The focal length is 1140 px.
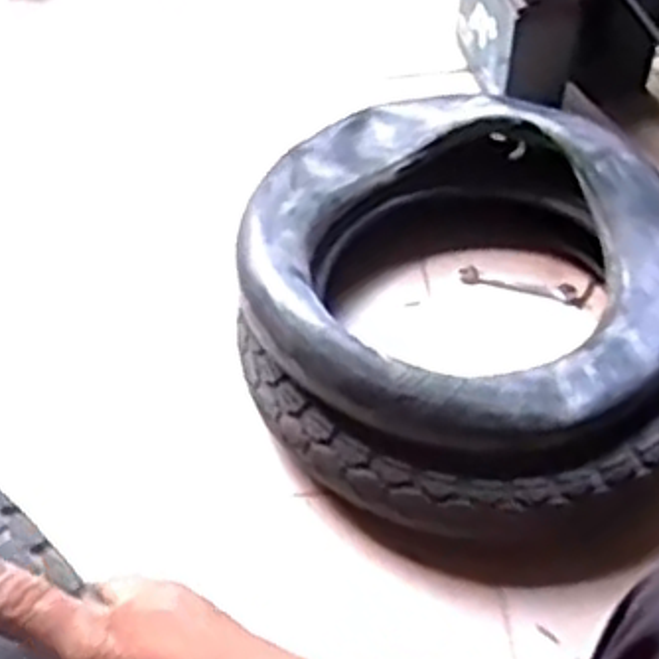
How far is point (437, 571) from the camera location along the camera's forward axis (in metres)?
1.00

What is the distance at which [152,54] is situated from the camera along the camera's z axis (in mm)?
1464

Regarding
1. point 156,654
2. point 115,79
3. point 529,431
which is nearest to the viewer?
point 156,654

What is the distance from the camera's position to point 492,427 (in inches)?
36.05

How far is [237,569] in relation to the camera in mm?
1027

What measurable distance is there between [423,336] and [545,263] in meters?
0.15

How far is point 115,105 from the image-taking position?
1.42 meters

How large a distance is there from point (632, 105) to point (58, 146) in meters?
0.70

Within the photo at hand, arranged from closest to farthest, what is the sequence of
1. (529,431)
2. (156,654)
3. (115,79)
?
(156,654) → (529,431) → (115,79)

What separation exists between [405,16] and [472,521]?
32.09 inches

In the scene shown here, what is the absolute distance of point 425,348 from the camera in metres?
1.16

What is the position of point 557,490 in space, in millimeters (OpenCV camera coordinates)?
(184, 130, 941)

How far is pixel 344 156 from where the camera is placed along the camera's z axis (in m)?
1.16

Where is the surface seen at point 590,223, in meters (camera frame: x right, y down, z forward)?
(0.257, -0.104, 1.140)

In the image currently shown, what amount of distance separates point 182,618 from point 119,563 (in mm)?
642

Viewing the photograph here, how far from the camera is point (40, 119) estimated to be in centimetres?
141.0

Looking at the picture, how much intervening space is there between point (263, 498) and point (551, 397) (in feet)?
0.93

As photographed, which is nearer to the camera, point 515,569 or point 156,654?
point 156,654

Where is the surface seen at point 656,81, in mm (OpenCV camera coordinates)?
(394, -300, 1398)

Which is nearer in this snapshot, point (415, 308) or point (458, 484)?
point (458, 484)

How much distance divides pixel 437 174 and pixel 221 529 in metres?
0.43

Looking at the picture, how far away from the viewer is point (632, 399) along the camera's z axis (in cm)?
97.1

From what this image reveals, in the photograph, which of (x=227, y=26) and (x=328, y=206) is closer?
(x=328, y=206)
